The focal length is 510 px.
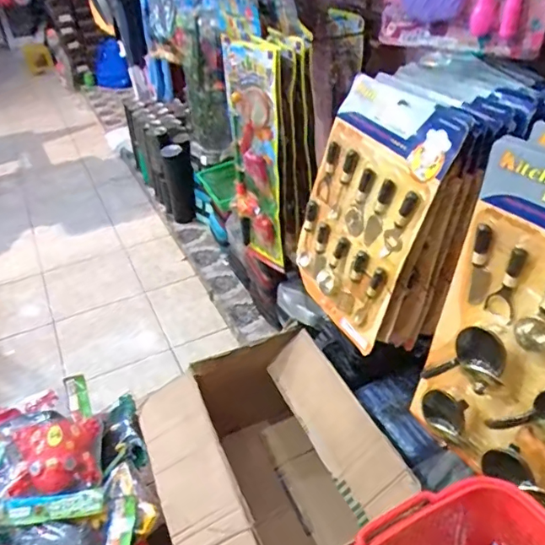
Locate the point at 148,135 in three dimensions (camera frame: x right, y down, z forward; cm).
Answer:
(-56.8, -62.6, 232.4)

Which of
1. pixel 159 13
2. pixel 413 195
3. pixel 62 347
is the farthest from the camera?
pixel 62 347

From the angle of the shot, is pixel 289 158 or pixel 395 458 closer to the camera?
pixel 395 458

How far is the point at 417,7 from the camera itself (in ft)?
2.489

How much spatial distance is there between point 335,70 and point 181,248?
4.071ft

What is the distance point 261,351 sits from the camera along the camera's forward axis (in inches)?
46.62

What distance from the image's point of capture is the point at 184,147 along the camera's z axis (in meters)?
2.208

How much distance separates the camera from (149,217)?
8.458ft

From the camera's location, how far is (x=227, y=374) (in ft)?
3.863

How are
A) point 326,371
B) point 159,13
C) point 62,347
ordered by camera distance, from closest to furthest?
1. point 326,371
2. point 159,13
3. point 62,347

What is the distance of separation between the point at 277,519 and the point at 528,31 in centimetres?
119.5

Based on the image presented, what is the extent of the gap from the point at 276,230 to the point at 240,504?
700 millimetres

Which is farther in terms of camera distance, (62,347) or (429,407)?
(62,347)

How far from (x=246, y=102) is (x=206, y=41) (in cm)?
36.1

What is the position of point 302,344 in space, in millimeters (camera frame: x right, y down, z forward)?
(69, 167, 1175)

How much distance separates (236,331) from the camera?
1.923m

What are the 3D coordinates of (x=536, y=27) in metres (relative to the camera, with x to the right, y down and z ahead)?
(0.357, -0.331, 0.688)

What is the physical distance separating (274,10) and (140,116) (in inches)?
49.64

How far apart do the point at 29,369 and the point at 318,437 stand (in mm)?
1357

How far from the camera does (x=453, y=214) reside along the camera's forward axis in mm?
782

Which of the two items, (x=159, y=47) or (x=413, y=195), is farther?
(x=159, y=47)

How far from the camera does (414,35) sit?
795mm

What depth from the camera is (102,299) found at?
2.539 m
